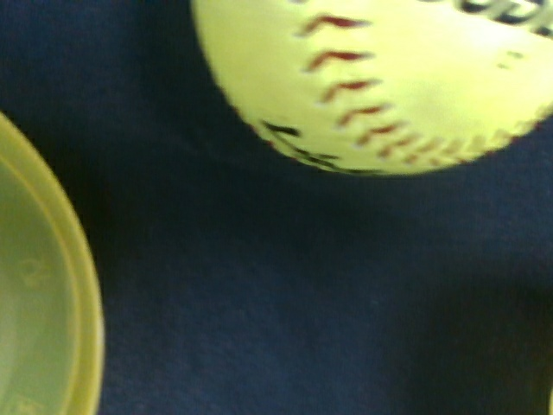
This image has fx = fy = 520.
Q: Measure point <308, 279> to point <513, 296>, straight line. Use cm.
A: approximately 7 centimetres
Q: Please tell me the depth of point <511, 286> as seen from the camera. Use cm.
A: approximately 18 centimetres
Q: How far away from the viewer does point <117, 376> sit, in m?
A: approximately 0.18 metres
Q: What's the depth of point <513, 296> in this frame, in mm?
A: approximately 176 millimetres
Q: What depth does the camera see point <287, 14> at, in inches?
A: approximately 4 inches
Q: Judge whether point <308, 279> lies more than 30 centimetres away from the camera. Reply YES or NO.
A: NO
